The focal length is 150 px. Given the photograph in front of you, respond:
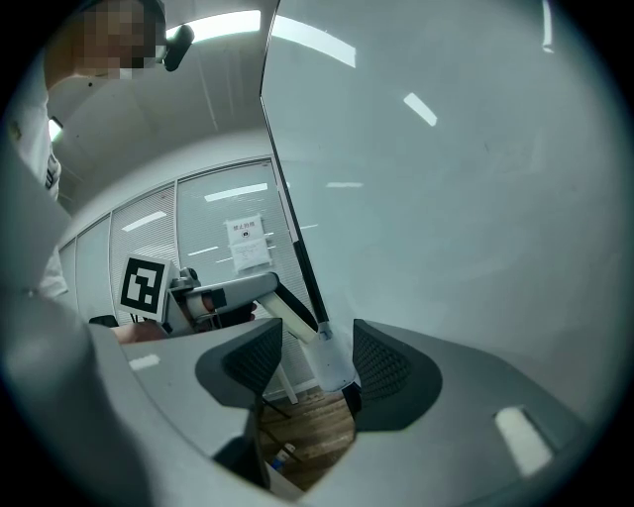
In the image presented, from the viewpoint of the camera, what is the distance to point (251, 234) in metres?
1.248

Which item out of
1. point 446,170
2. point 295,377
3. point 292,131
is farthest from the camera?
point 295,377

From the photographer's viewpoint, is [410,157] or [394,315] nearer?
[410,157]

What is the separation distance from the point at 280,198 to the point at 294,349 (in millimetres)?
1381

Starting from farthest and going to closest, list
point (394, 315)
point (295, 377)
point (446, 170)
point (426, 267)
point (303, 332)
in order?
point (295, 377) > point (303, 332) > point (394, 315) > point (426, 267) > point (446, 170)

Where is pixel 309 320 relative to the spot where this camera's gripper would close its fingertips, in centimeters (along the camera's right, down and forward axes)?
(-0.3, 3.8, 8.0)

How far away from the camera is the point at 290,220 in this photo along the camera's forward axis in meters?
1.364

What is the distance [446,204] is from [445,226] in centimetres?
1.2

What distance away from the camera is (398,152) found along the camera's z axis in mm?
82

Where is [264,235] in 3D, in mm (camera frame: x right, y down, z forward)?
(-467, -139, 1278)

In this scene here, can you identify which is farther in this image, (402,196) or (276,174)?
(276,174)

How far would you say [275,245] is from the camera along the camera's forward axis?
1.297 metres

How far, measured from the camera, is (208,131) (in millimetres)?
1292

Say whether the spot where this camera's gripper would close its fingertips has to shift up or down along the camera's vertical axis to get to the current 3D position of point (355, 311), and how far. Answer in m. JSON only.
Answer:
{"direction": "down", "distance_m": 0.026}

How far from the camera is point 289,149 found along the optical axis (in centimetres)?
24.5

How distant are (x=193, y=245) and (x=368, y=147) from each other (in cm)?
152.4

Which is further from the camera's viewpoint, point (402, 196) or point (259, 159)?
point (259, 159)

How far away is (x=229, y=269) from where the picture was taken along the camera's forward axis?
116.2 centimetres

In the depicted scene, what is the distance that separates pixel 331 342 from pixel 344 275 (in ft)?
0.337

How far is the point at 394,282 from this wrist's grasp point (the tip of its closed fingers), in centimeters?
7.8

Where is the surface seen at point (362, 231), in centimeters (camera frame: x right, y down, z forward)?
(4.3, -1.9, 13.9)

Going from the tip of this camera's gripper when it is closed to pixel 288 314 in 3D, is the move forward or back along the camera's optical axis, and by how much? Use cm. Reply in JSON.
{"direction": "forward", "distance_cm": 7.5}

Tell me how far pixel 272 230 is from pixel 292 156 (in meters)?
1.128

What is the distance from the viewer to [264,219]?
51.62 inches

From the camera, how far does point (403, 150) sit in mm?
78

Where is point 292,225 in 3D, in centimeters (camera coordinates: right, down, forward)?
(-22.3, -23.7, 136.0)

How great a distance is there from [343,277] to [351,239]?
2.36 inches
